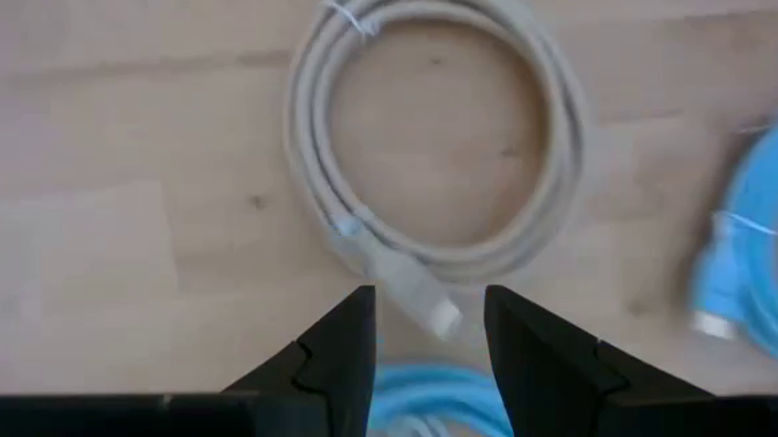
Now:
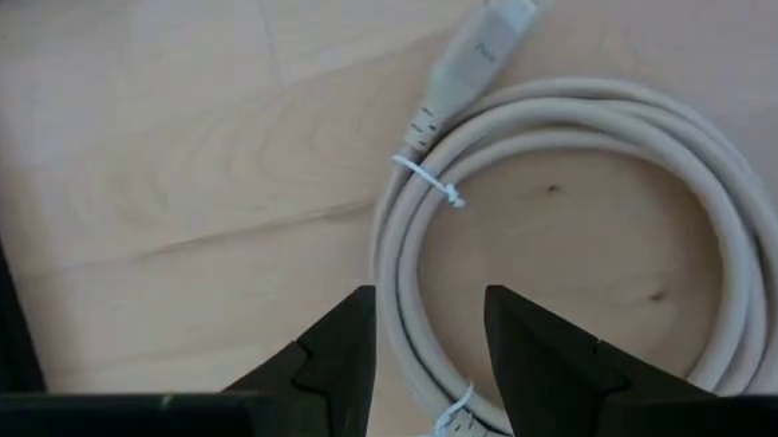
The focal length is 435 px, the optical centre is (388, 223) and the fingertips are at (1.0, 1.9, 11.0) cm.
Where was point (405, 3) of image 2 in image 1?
out of view
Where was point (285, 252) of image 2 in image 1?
[196, 91]
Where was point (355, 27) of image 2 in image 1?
out of view
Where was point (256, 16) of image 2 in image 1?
out of view
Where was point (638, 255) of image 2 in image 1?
[493, 118]
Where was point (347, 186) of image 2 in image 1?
[266, 33]
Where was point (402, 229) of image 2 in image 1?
[319, 65]
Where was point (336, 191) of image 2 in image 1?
[255, 36]
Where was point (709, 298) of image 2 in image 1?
[538, 153]
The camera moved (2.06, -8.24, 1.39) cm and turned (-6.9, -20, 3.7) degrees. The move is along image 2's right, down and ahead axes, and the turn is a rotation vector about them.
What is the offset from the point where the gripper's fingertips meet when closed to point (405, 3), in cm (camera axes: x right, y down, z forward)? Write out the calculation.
Same point in image 1: out of view, so can't triangulate
Depth by eye ≈ 14.3 cm
Right of the camera = (x − centre x) × depth ÷ focal length = (405 − 388) × 14.3 ÷ 435 = 0.6 cm
Down from the camera = (y − centre y) × depth ÷ focal length = (3 − 223) × 14.3 ÷ 435 = -7.2 cm
Offset = (right, down, depth) − fingertips = (0.6, -7.2, 14.3) − (1.0, 1.9, 11.0) = (-0.4, -9.1, 3.3) cm
Between the fingers? no
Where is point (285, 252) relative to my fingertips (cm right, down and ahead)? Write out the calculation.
Same point in image 1: (196, 91)
Lens distortion: small
With the camera's turn undone = (196, 91) rotated by (6.9, 20, -3.7) degrees = (346, 53)
Shift in y = 53 − 252 = -199 px
Pixels from centre = 53 − 223 = -170 px
Depth = (focal length × move down − pixels from centre × move ahead) ÷ shift = (435 × (-8.24) − (-170) × 1.39) ÷ (-199) = (-3584.4 − (-236.3)) ÷ (-199) = -3348.1 ÷ (-199) = 16.8 cm
Right of the camera = (x − centre x) × depth ÷ focal length = (285 − 388) × 16.8 ÷ 435 = -4.0 cm
Down from the camera = (y − centre y) × depth ÷ focal length = (252 − 223) × 16.8 ÷ 435 = 1.1 cm
Offset = (right, down, depth) − fingertips = (-4.0, 1.1, 16.8) − (1.0, 1.9, 11.0) = (-5.0, -0.8, 5.8) cm
Between the fingers? no
